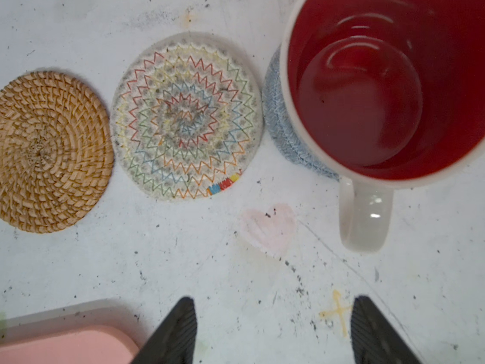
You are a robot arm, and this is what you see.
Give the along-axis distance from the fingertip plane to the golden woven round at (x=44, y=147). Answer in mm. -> 123 millimeters
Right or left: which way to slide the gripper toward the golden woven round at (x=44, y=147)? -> left
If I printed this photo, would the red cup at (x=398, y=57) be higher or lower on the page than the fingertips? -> higher
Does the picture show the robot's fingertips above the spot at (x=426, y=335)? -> yes
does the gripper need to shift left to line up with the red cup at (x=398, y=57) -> no
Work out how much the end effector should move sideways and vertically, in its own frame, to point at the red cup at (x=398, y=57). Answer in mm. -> right 78 millimeters, up 54 millimeters
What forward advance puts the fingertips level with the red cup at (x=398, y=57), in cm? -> 11.6 centimeters
